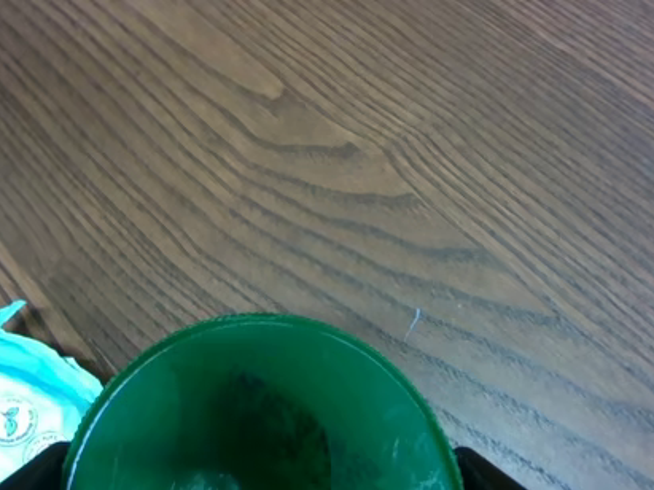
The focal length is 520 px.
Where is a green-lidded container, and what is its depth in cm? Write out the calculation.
Position in the image: (260, 462)
Endpoints: (72, 443), (446, 443)
Size in pixels = 446 - 72 = 374 px
Actual size ≈ 5.9 cm
Distance = focal length × actual size / size in pixels = 520 × 5.9 / 374 = 8.2 cm
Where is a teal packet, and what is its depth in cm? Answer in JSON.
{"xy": [2, 403], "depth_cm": 14.6}
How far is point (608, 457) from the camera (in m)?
0.15
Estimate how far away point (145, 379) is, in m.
0.09
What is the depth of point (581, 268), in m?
0.17
